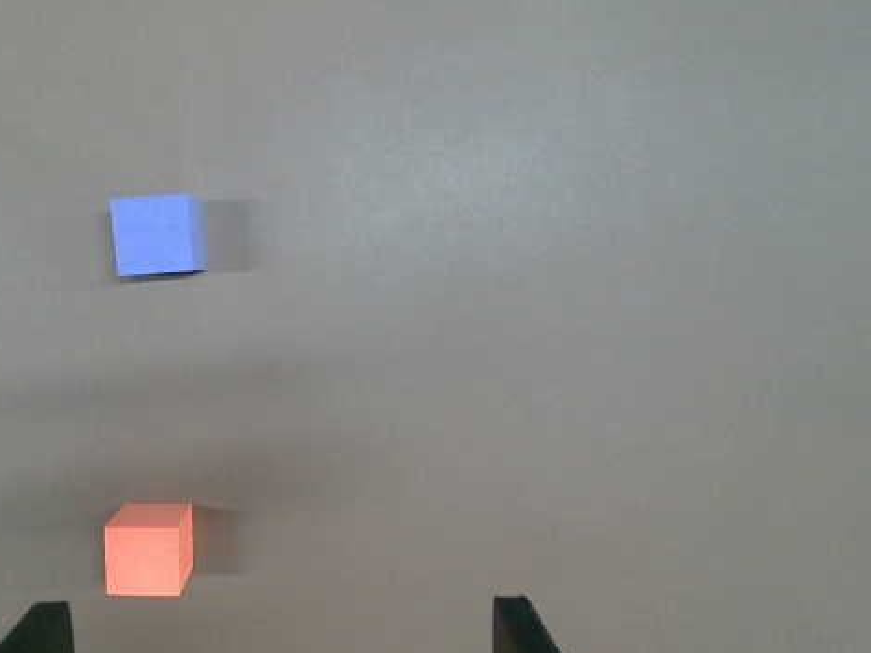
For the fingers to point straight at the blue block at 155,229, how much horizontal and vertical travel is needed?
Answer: 121 mm to the left; 109 mm up
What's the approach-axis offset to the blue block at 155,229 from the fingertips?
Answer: around 403 mm
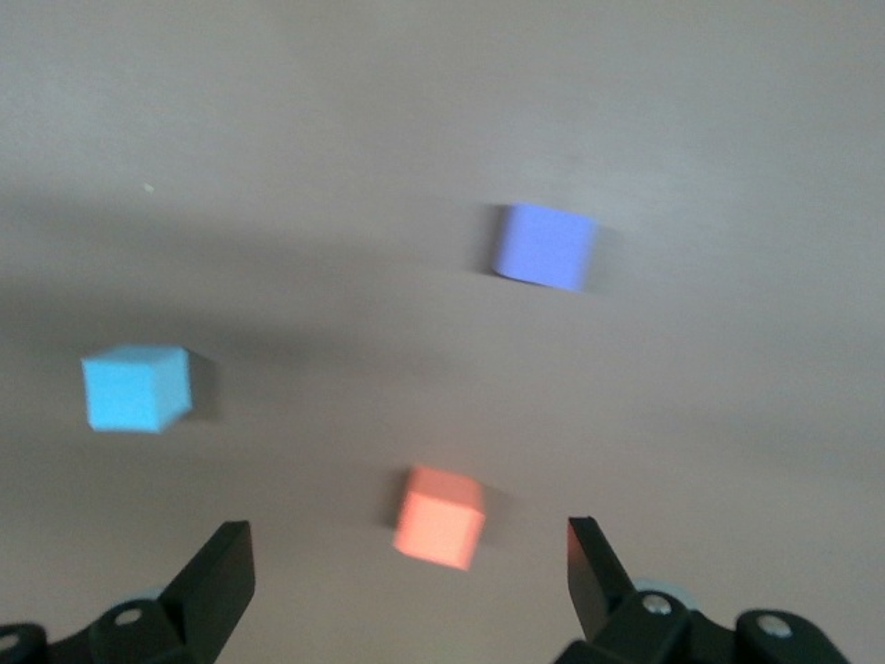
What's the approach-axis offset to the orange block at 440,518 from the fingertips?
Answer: around 303 mm
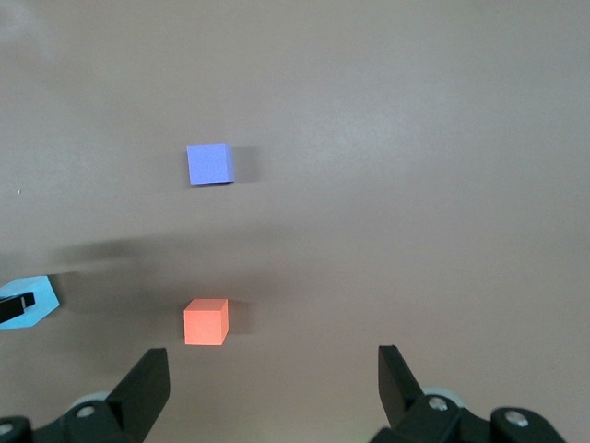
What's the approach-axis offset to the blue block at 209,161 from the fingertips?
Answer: around 403 mm
